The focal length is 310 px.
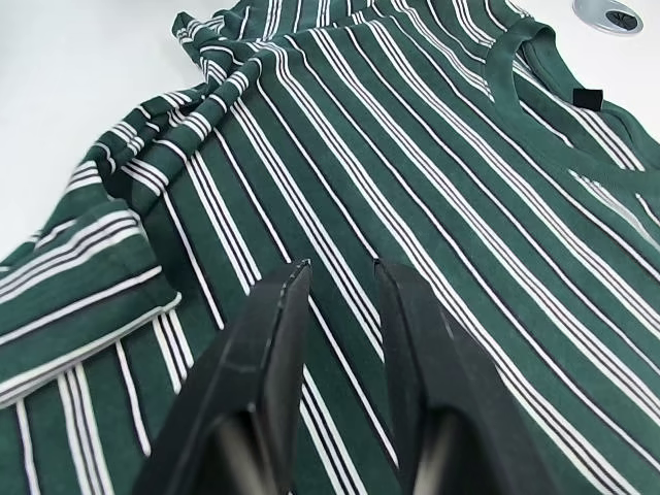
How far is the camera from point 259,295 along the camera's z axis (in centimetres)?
7.2

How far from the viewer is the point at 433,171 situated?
17.9 centimetres

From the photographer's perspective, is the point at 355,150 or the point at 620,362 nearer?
the point at 620,362

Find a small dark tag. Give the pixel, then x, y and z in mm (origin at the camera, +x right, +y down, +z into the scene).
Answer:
[587, 100], at (167, -106, 204)

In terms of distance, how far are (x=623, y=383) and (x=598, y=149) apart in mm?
137

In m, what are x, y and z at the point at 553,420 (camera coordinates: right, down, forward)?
(0.089, 0.064, 0.126)

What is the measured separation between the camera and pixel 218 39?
0.212 metres

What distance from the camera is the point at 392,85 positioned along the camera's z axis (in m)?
0.208

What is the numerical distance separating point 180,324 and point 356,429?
87mm

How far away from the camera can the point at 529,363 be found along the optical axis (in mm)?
135

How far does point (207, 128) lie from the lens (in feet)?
0.593

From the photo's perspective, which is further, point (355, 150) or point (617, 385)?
point (355, 150)

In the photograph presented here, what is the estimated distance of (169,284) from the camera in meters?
0.134

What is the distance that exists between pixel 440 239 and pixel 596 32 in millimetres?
249

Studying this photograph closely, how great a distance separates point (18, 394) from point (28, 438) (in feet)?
0.058

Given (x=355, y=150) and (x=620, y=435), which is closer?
(x=620, y=435)

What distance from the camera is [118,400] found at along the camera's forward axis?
0.125 meters

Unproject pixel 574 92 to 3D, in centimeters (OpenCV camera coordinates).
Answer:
(16.1, -11.3, 20.7)
